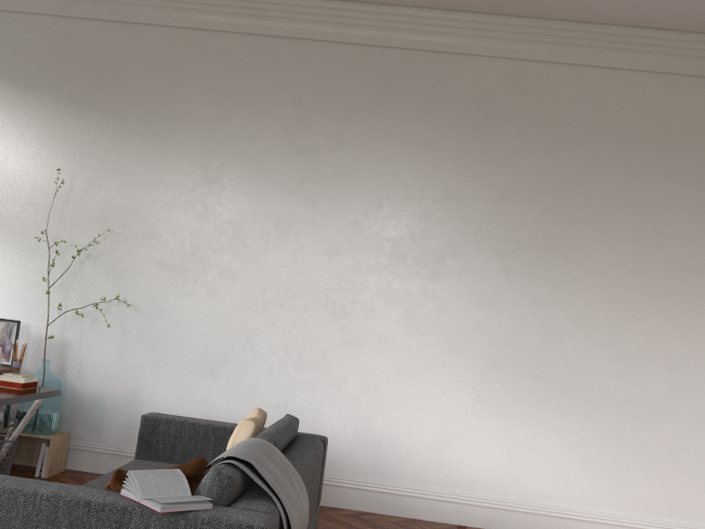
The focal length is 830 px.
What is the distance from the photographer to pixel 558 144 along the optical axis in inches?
258

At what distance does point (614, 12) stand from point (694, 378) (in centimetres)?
284

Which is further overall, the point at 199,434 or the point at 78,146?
the point at 78,146

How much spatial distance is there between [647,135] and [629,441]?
93.0 inches

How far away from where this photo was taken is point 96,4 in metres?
6.80

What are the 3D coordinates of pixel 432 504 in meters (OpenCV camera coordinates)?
(0.61, 1.83, 6.34)

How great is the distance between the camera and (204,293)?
6.59 metres

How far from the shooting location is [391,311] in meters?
6.50

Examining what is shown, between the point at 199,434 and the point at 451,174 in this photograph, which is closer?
the point at 199,434

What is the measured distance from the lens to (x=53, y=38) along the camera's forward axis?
6.83m

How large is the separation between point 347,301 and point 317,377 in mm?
640

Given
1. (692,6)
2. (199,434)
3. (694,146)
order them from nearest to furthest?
(199,434) < (692,6) < (694,146)

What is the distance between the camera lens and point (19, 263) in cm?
668

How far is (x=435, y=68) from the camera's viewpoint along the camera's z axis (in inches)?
261

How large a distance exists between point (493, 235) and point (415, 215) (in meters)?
0.63

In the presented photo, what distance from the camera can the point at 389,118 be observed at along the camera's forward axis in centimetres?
663

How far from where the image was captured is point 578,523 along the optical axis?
6276mm

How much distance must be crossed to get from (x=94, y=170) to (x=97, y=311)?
3.78 ft

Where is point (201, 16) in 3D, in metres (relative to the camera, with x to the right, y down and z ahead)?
(-1.24, -2.03, 6.75)

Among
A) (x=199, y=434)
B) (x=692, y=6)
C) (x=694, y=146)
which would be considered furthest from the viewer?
(x=694, y=146)

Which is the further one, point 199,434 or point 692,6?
point 692,6

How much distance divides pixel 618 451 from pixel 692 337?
1.03m

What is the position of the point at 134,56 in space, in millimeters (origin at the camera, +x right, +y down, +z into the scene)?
(-1792, -1711, 6780)
